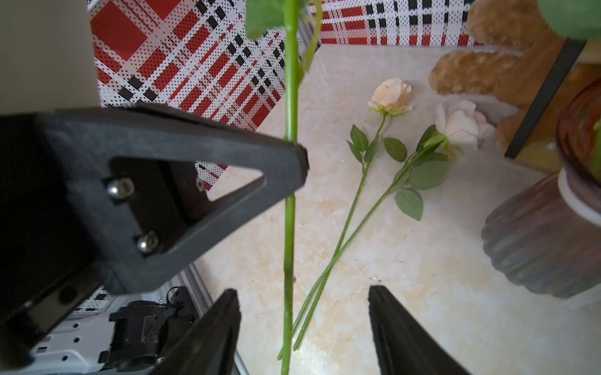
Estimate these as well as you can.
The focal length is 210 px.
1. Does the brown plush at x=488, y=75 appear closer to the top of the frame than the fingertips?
Yes.
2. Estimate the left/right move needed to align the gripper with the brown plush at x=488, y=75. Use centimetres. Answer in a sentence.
Measured sideways from the fingers, the position of the brown plush at x=488, y=75 is 27.0 centimetres to the right.
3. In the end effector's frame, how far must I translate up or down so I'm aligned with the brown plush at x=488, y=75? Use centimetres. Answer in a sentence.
The up/down move of the end effector in its own frame that lines it up with the brown plush at x=488, y=75 is 8.4 centimetres up.
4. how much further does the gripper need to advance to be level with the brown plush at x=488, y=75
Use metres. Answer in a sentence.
Depth-wise, along the approach, the brown plush at x=488, y=75 lies in front of the fingers by 0.282 metres.
